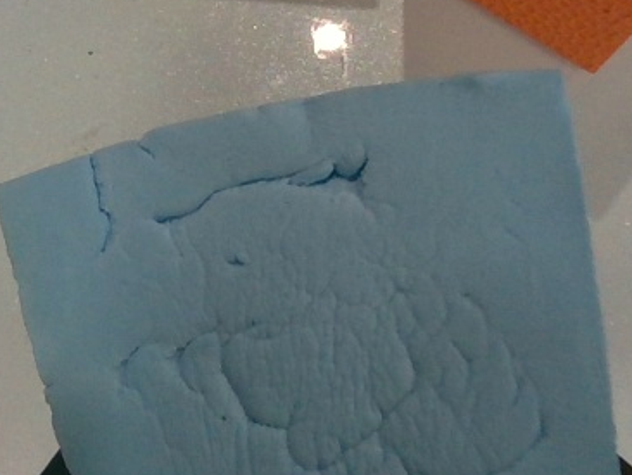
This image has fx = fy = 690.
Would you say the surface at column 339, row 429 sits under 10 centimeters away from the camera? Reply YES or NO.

YES

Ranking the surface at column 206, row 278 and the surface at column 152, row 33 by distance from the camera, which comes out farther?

the surface at column 152, row 33

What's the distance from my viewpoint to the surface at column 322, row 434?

6.9 centimeters

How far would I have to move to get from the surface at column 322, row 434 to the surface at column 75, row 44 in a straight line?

16.9 centimeters

